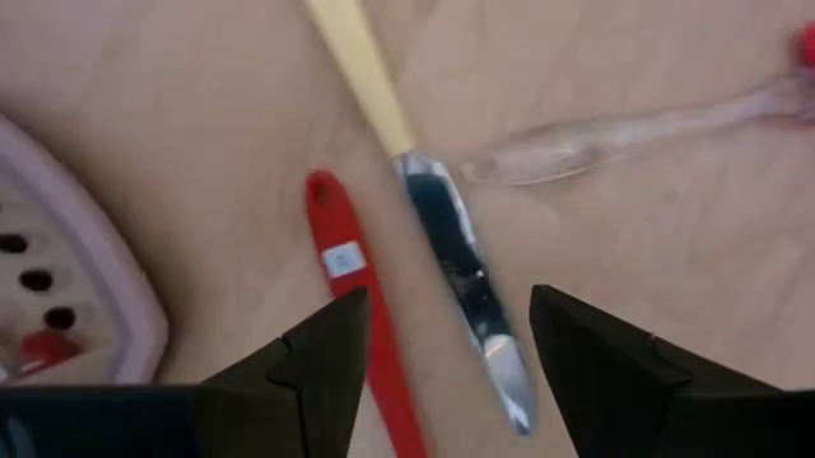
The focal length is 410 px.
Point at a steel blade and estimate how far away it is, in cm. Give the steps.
Pixel: (438, 242)
Endpoints: (415, 152), (533, 421)
Size in pixels = sqrt((533 - 415)**2 + (421 - 152)**2) = 294 px
Real size ~ 10.6 cm
Depth = focal length * real size / size in pixels = 410 * 10.6 / 294 = 14.8 cm
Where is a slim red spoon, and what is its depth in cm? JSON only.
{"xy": [387, 361], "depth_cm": 14.4}
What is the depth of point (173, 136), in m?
0.160
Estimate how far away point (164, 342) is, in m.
0.145
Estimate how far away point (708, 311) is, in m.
0.142
